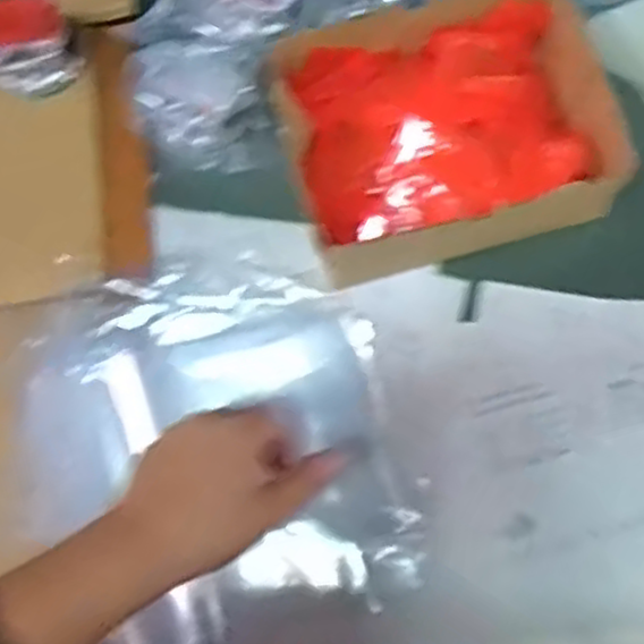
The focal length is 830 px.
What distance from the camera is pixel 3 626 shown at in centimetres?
38.8

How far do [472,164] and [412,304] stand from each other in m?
0.10

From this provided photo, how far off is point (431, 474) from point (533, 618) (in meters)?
0.10

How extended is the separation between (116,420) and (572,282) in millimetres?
319

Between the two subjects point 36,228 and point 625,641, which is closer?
point 625,641

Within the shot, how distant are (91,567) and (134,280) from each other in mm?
234

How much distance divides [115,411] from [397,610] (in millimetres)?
221

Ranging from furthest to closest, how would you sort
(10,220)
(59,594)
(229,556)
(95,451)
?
(10,220) → (95,451) → (229,556) → (59,594)

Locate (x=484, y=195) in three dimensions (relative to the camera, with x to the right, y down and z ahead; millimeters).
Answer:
(109, -84, 541)

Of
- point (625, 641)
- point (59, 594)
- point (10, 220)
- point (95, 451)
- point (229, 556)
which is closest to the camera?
point (59, 594)

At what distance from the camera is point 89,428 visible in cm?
55.9

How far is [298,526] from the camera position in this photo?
1.750 feet

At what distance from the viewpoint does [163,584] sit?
42.5cm

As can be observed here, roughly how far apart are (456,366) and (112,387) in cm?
22.7

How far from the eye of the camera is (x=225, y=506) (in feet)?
1.45

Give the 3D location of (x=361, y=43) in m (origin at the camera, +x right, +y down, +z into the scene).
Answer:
(0.027, -0.190, 0.553)

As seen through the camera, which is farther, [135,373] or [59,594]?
[135,373]

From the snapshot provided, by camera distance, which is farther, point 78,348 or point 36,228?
point 36,228

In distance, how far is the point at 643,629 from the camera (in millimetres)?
498

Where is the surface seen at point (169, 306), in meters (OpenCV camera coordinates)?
(-0.103, -0.011, 0.577)

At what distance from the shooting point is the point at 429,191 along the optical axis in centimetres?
54.2

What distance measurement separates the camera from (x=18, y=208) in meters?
0.72

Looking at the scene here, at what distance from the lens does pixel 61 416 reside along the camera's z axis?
559 mm
